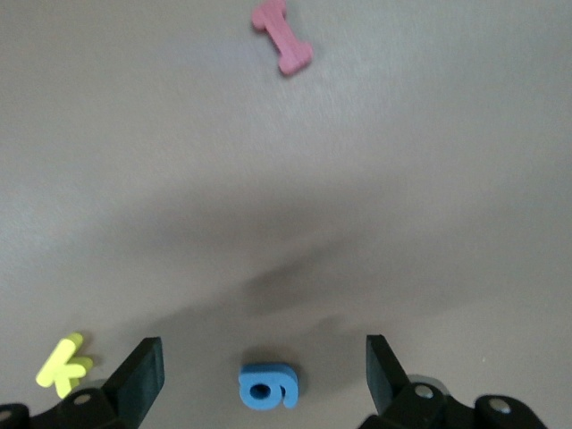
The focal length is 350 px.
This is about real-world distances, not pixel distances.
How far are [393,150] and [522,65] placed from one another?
2.89 inches

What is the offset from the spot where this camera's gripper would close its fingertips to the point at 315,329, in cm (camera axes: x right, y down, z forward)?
(2.6, 0.4, 2.9)

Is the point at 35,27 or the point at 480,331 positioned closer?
the point at 35,27

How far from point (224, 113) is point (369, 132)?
0.07m

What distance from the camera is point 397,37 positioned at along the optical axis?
0.542 ft

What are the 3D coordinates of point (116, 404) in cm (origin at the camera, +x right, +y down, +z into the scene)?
(-5.6, 6.1, 11.1)

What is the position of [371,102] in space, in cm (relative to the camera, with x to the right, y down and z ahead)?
(4.1, -5.6, 17.1)

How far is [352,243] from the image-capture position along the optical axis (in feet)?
0.60

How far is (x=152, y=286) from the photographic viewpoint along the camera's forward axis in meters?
0.19

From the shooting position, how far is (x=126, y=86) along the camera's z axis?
0.558ft

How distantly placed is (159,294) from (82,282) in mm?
43

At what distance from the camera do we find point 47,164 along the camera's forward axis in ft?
0.58

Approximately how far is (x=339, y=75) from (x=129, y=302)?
164mm

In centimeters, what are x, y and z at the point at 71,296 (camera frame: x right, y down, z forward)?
(-12.1, 4.5, 19.1)

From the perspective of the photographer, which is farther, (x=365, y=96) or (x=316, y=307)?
(x=316, y=307)

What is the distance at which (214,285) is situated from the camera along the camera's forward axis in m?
0.19

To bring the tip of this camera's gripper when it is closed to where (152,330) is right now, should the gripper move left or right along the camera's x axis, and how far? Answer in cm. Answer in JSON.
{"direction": "left", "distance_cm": 6.6}

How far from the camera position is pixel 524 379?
0.20m

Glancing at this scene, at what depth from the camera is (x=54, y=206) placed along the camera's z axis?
0.18 m

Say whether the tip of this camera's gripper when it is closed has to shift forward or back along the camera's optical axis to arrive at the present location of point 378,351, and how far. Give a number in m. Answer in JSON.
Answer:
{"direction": "back", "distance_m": 0.032}

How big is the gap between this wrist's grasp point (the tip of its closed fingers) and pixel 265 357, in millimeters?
39

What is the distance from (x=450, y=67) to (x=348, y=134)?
5.9 centimetres

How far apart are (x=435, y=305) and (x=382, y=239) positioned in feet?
0.16

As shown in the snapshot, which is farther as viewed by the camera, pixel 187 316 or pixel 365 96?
pixel 187 316

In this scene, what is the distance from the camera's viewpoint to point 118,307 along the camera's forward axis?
0.19 meters
